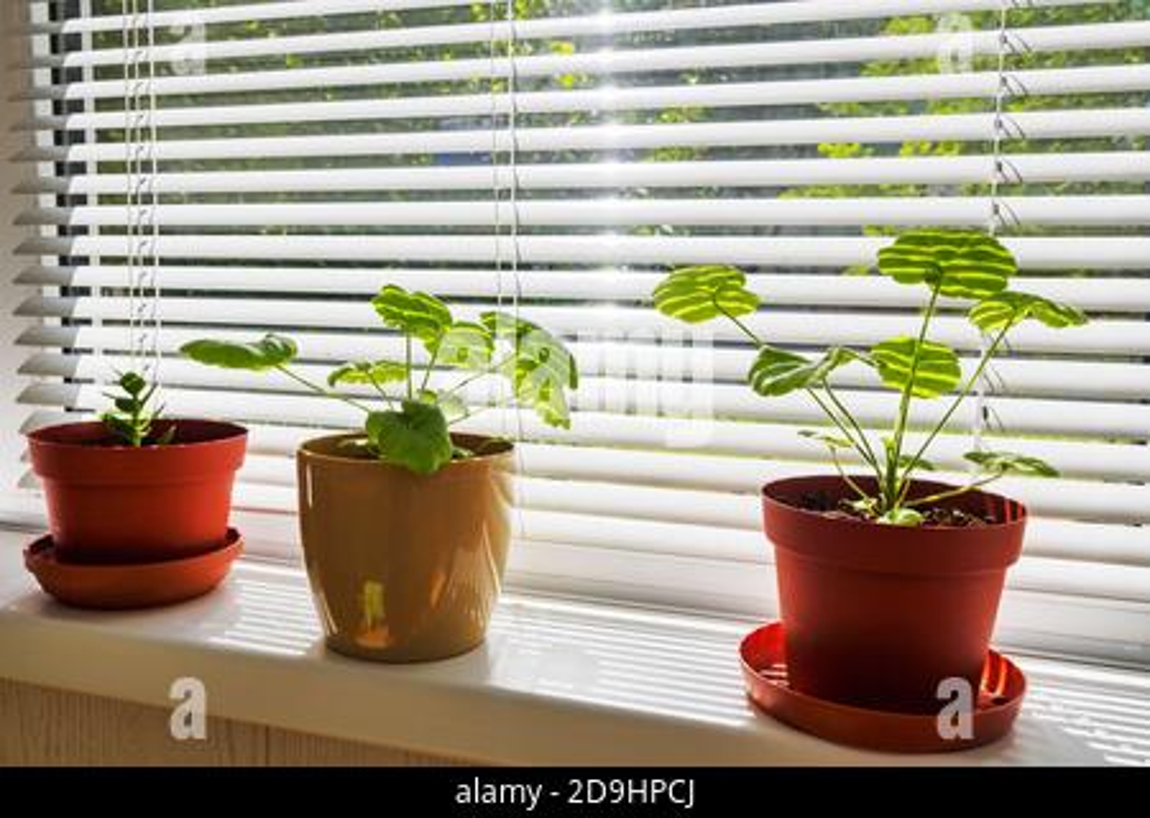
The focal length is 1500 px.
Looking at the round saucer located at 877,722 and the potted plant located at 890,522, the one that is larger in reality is the potted plant.
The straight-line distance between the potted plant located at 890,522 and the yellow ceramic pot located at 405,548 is 23.5 cm.
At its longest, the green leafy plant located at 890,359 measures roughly 19.6 cm.
